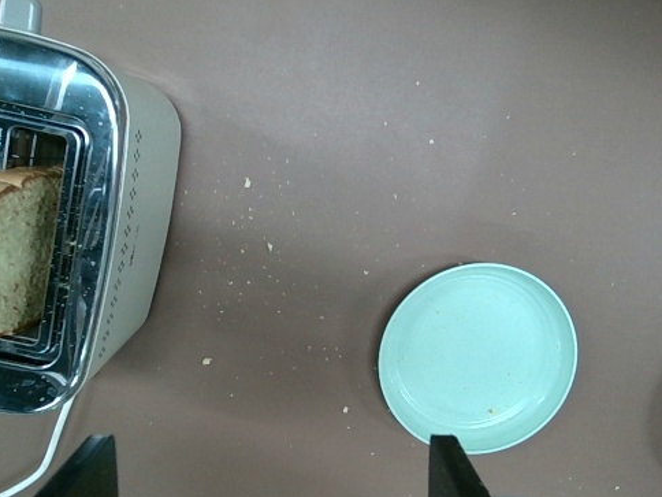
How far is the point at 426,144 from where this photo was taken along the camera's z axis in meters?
0.514

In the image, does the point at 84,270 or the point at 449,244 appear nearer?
the point at 84,270

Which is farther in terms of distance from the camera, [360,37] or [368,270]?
[368,270]

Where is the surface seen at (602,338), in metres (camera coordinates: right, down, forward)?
(0.280, 0.093, 0.559)

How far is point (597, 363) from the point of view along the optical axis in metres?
0.563

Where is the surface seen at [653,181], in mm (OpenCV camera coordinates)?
(318, -66, 534)

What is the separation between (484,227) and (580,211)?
97 mm

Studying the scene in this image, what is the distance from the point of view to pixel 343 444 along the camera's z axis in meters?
0.560

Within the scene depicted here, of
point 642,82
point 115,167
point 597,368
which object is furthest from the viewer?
point 597,368

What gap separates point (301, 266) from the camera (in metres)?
0.525

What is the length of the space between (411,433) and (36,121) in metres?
0.453

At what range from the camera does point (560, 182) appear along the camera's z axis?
52.8 cm

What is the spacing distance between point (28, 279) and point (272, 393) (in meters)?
0.284

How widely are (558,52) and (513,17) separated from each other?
55 mm

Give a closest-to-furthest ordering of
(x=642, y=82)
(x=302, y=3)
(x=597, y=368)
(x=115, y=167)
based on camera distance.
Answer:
(x=115, y=167), (x=302, y=3), (x=642, y=82), (x=597, y=368)

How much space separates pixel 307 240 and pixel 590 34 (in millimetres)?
331

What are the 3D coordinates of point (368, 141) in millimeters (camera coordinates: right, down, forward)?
(36, -102, 510)

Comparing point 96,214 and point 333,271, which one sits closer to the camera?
point 96,214

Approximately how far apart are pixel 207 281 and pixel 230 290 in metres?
0.025

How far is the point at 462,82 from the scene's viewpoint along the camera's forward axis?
50.6 centimetres

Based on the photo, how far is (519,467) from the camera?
1.894ft

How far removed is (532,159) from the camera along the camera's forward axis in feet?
1.715

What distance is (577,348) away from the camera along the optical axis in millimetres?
559
